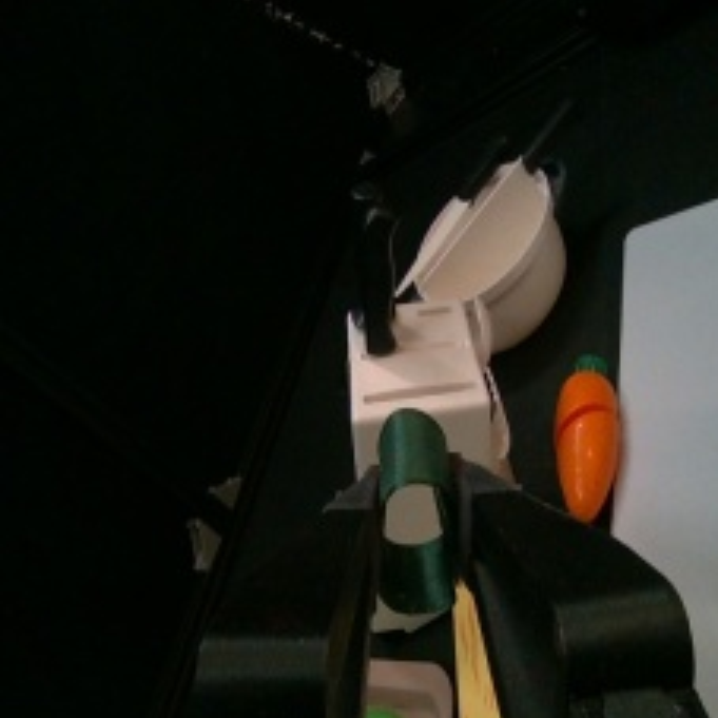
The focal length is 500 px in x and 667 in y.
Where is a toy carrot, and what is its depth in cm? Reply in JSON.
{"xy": [586, 441], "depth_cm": 28.0}
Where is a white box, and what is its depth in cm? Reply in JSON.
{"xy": [428, 377], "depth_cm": 23.9}
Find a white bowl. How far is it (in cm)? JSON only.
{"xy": [498, 251], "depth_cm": 38.7}
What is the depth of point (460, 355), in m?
0.250
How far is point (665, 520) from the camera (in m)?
0.270
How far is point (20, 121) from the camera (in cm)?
40.4
